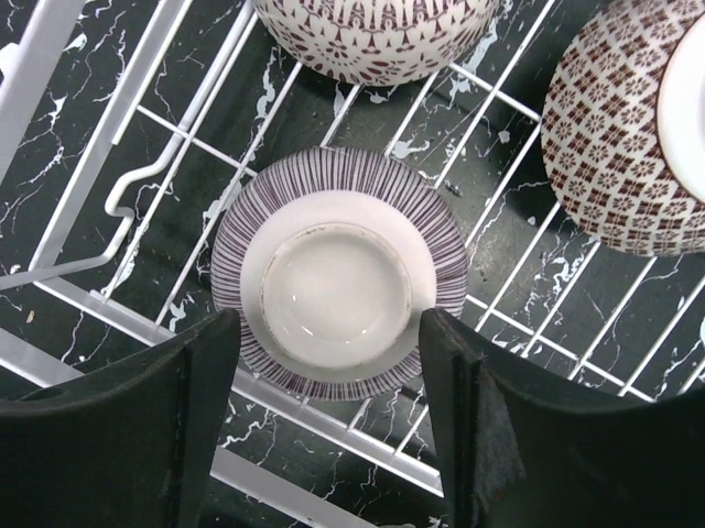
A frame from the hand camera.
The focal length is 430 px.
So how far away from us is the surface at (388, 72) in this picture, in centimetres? 17.3 centimetres or so.
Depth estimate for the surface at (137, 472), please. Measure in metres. 0.073 metres from the camera.
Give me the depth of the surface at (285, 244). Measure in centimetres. It's 13.8 centimetres away.
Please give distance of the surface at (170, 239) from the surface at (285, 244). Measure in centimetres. Best guess: 13.1 centimetres.
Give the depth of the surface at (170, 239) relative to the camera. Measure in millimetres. Close to 241 millimetres.
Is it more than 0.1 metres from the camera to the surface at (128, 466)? nope
